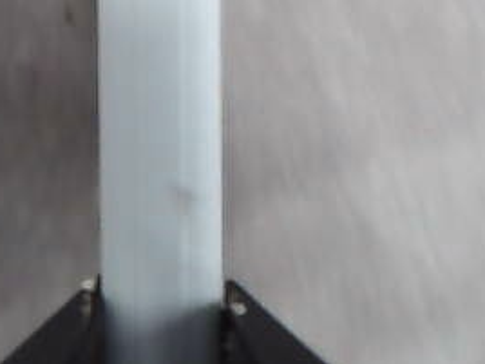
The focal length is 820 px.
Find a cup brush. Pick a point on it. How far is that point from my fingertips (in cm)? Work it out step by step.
Where the fingertips would meet: pixel (161, 310), depth ≈ 13.3 cm
Cup brush: pixel (156, 71), depth ≈ 11.4 cm
Forward = object depth - fingertip depth = 11.4 - 13.3 = -1.9 cm
Right of the fingertips ≈ -0.1 cm
Down from the fingertips ≈ -3.7 cm
Total distance = √(forward² + right² + down²) = √((-1.9)² + (-0.1)² + (-3.7)²) = 4.2 cm
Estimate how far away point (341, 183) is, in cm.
27.1
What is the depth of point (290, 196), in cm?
26.8
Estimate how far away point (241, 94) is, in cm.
27.7
